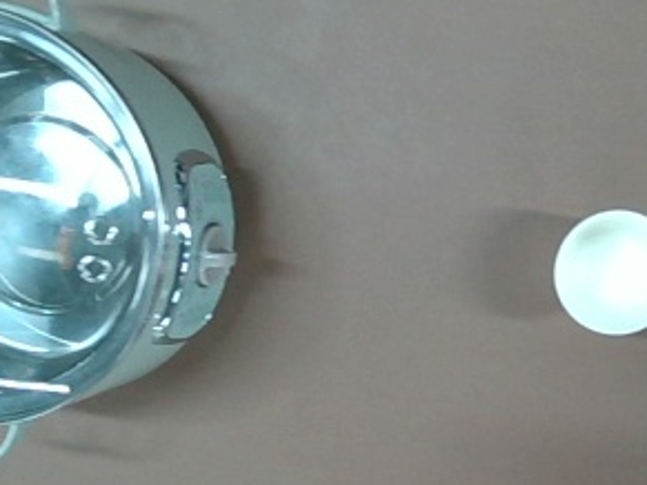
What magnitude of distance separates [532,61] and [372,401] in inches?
10.53

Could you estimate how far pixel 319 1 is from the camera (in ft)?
2.05

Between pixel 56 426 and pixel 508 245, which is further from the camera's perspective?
pixel 56 426

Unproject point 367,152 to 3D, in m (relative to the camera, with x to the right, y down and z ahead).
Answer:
(0.033, -0.063, 0.624)

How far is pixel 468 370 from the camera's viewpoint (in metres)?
0.62

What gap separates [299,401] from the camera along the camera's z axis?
64.1 cm

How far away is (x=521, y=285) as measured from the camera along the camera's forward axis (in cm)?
60.6

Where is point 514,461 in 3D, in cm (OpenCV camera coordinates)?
(14.0, 16.1, 61.1)

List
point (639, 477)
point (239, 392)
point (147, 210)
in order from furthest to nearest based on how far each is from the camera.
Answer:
point (239, 392), point (639, 477), point (147, 210)

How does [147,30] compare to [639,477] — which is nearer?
[639,477]

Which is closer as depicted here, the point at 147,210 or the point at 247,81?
the point at 147,210

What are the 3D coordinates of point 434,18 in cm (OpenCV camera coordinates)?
(7.9, -15.3, 61.1)

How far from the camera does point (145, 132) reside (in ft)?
1.69

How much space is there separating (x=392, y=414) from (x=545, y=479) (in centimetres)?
12.4

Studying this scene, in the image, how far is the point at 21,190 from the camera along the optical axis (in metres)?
0.62

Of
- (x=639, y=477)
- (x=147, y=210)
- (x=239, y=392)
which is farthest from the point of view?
(x=239, y=392)

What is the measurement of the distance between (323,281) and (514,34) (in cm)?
21.9

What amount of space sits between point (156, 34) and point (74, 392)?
0.864 ft

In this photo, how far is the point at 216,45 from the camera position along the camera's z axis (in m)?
0.64

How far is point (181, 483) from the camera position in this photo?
66.2cm

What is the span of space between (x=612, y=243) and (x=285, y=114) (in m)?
0.25

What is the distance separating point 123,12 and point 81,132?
0.334 ft

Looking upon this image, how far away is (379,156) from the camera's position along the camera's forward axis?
0.62 meters
